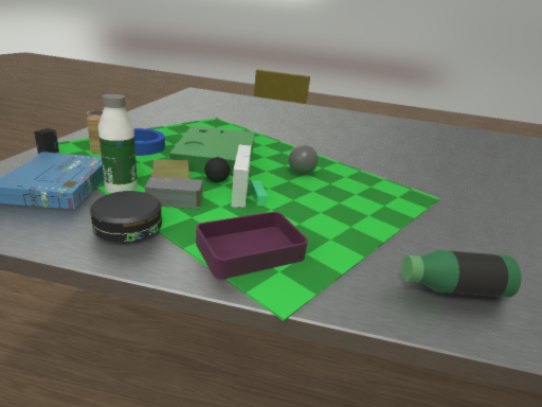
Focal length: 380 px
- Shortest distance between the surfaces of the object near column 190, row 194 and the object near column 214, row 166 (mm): 48
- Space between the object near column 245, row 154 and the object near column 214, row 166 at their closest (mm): 11
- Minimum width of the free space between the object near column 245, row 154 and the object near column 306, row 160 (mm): 83
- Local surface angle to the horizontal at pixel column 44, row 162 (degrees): 0
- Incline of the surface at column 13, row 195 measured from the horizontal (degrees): 90
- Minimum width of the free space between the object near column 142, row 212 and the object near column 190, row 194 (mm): 21
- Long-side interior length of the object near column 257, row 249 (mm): 115
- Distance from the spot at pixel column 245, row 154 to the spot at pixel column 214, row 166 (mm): 58
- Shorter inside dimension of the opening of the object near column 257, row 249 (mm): 79
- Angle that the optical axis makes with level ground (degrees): 27
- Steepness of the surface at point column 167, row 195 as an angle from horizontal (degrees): 90
